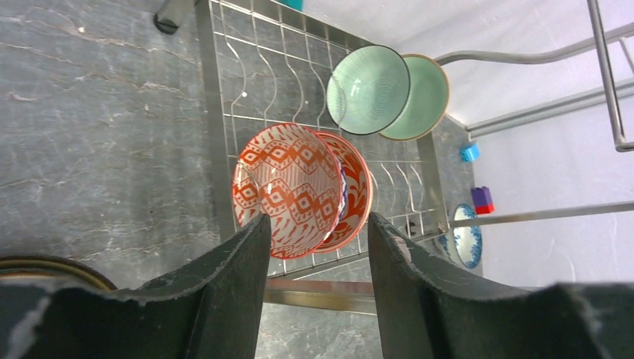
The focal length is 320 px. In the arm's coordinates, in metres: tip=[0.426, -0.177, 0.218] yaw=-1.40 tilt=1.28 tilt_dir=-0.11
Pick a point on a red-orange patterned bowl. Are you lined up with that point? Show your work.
Red-orange patterned bowl: at (287, 176)
Spot straight below the gripper: (166, 248)
Gap right in the image ≈ 0.071 m
Gap up in the image ≈ 0.064 m
Image right, in the arm's axes = (cos(yaw), sin(yaw)) = (cos(-1.40), sin(-1.40)) = (0.170, -0.985)
Image up, in the arm's axes = (-sin(yaw), cos(yaw)) = (0.985, 0.170)
Move = gap right * image right + gap up * image up = 0.071 * (0.170, -0.985) + 0.064 * (0.985, 0.170) = (0.075, -0.059) m
New position = tip + move = (0.426, -0.177) + (0.075, -0.059) = (0.501, -0.236) m
Length of the move = sqrt(0.075^2 + (-0.059)^2) = 0.095 m
Lined up (within 0.02 m)? 0.095 >= 0.02, so no
